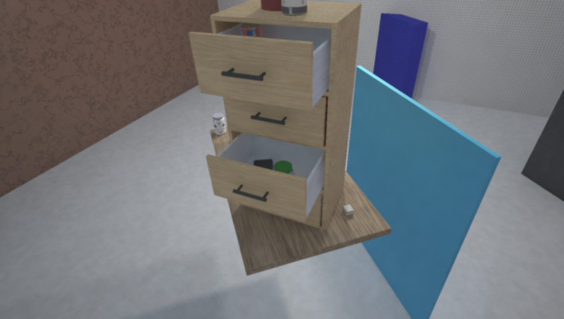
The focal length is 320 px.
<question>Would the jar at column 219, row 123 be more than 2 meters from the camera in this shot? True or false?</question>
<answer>False</answer>
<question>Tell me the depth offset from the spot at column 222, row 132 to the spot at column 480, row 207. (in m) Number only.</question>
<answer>0.80</answer>
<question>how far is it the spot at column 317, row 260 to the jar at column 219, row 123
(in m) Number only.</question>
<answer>1.13</answer>
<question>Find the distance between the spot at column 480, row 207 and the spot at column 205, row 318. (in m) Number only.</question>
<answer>2.13</answer>
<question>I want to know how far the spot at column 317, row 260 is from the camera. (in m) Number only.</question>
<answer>2.10</answer>
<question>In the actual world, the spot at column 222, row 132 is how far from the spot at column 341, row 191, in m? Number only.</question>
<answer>0.72</answer>
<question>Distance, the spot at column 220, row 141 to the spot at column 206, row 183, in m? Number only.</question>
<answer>1.29</answer>
